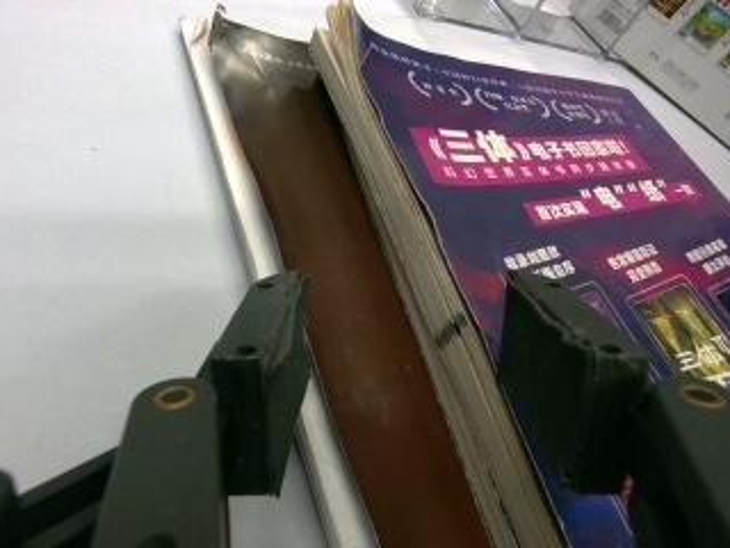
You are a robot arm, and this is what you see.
**Question:** Find how much deeper pixel <564, 133> is than the brown cover @ <338, 284> in this image.
**Answer:** 3.1 in

**Question:** Pixel <541, 430> and pixel <247, 97>: how much farther off is the second one?
**Answer:** 3.1 in

**Question:** Say the depth of pixel <366, 489>.
**Answer:** 4.0 in

**Question:** depth of pixel <411, 26>
**Answer:** 10.0 in

**Question:** Pick the nearer of pixel <459, 245> and pixel <153, 302>.
**Answer:** pixel <153, 302>

**Question:** Between the brown cover @ <338, 284> and pixel <459, 245>, how far is it?
**Answer:** 1.4 in

**Question:** I want to know how far pixel <153, 302> is from pixel <366, 489>.
**Answer:** 2.5 in

